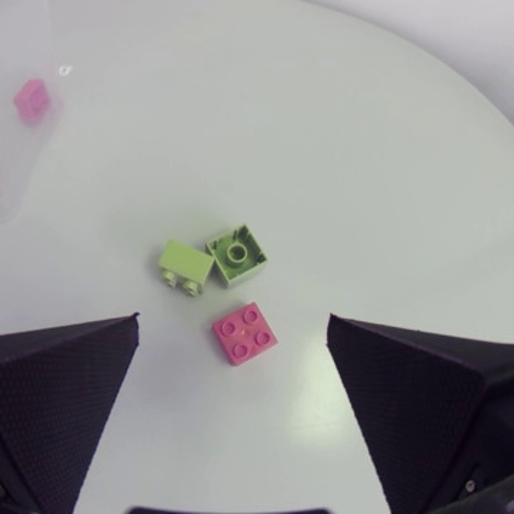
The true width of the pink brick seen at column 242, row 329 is 3 cm.
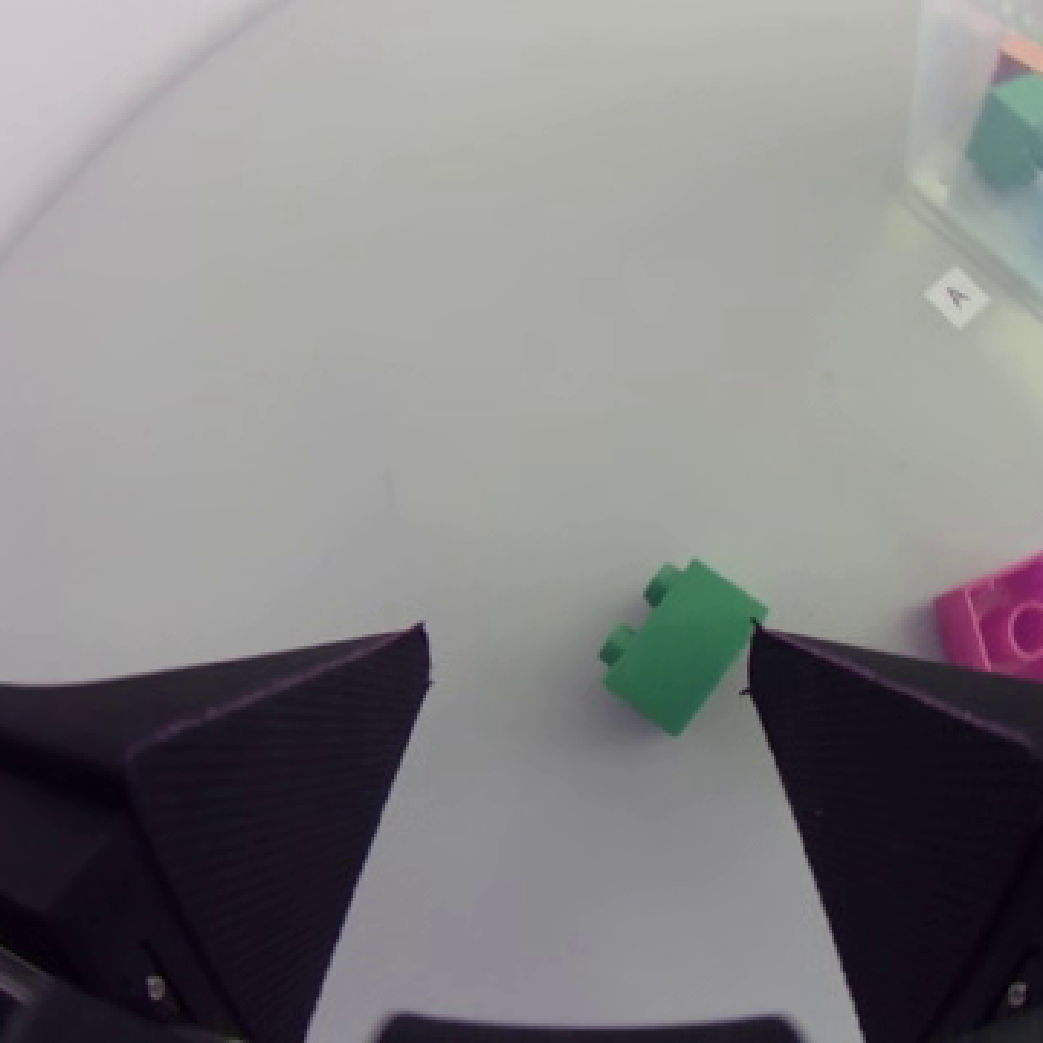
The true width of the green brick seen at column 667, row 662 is 2 cm.
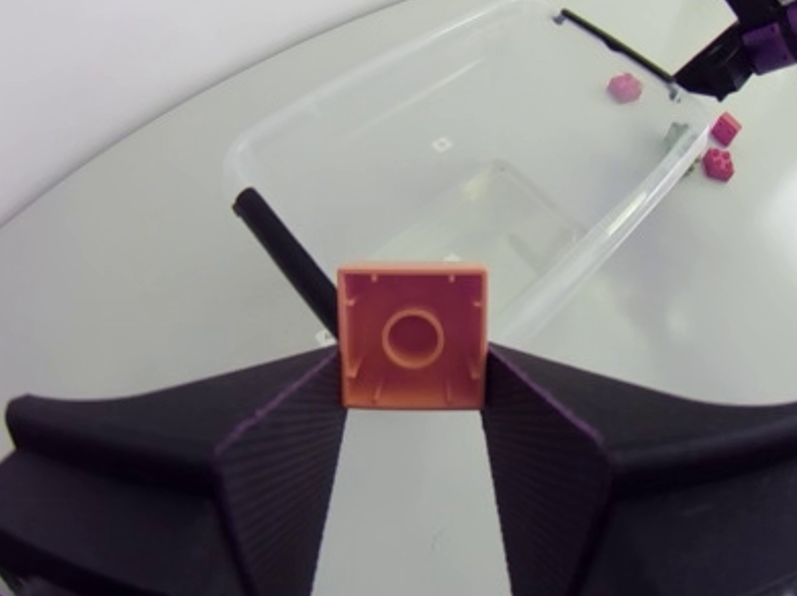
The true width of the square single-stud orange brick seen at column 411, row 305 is 3 cm.
